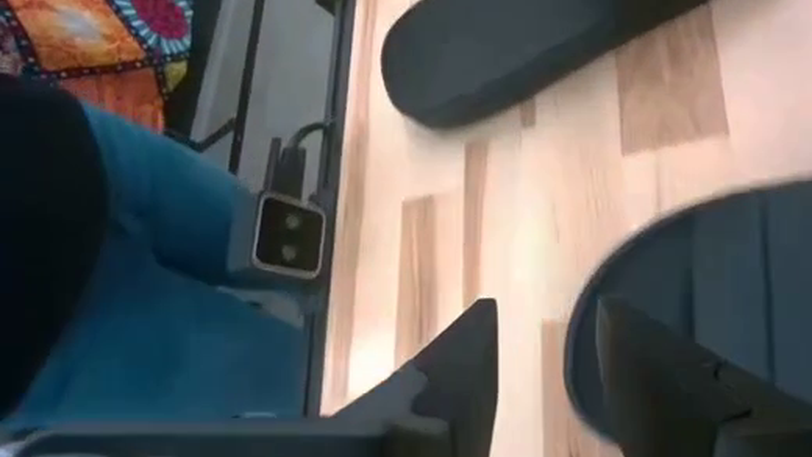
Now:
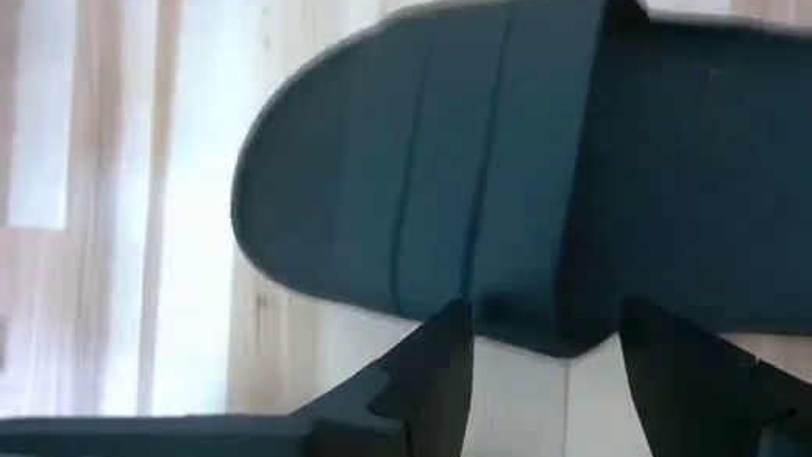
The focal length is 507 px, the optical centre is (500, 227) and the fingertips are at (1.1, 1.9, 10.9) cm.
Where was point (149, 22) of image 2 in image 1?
[457, 226]
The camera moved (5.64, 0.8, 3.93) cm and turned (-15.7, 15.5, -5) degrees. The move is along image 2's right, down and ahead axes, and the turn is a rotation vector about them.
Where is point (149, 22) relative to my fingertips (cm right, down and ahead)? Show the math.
In image 1: (457, 226)
Lens distortion: small
Without the rotation = (457, 226) rotated by (15.7, -15.5, 5) degrees = (313, 67)
Shift in x = 313 − 149 = 164 px
Pixels from centre = 313 − 500 = -187 px
Depth = (focal length × move right − pixels from centre × move ahead) ÷ shift = (507 × 5.64 − (-187) × 3.93) ÷ 164 = (2859.48 − (-734.91)) ÷ 164 = 3594.39 ÷ 164 = 21.9 cm
Right of the camera ≈ -15.4 cm
Down from the camera ≈ -9.0 cm
From the fingertips = (right, down, depth) − fingertips = (-15.4, -9.0, 21.9) − (1.1, 1.9, 10.9) = (-16.5, -10.9, 11.0) cm
Between the fingers? no
